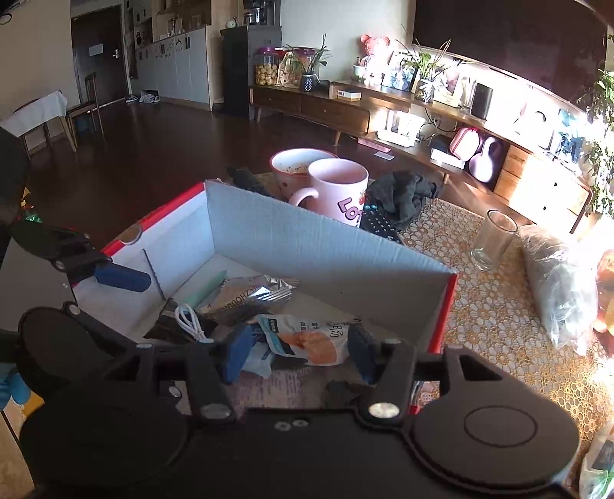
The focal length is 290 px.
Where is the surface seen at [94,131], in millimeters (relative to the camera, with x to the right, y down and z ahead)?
(-2584, -1632, 2610)

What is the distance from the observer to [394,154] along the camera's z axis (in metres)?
1.833

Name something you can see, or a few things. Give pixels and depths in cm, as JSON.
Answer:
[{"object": "packet", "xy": [307, 340], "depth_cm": 25.1}]

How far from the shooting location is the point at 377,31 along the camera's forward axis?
4.635ft

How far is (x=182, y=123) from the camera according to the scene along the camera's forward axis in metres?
2.421

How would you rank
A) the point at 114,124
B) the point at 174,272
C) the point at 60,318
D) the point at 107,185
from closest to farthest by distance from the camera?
the point at 60,318 < the point at 174,272 < the point at 107,185 < the point at 114,124

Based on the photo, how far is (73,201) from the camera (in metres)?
1.486

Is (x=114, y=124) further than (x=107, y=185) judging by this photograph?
Yes

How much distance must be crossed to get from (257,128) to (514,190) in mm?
1957

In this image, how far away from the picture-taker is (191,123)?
7.816 ft

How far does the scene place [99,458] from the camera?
3.4 centimetres

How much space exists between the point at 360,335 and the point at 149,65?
4.722 meters

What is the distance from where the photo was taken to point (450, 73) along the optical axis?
1.277 metres

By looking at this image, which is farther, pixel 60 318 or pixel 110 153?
pixel 110 153

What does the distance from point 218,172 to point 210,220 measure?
1.457m

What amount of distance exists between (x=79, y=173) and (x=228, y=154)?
1384 millimetres

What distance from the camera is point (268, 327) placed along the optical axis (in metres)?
0.255

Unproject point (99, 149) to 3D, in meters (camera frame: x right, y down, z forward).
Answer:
(-1.991, -1.108, 2.144)
